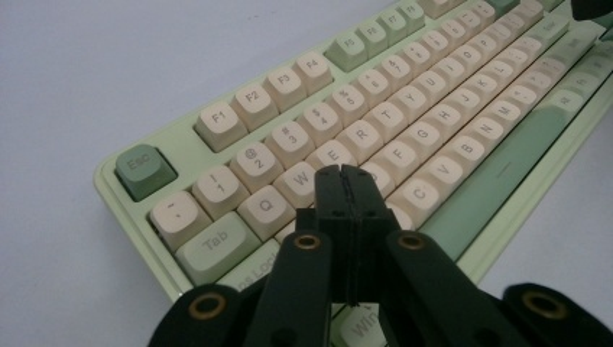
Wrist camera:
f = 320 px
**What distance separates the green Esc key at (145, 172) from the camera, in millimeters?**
124mm

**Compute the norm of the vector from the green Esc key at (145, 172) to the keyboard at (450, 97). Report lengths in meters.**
0.153m

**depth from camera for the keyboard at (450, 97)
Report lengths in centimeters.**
16.8cm

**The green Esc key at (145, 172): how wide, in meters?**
0.018m

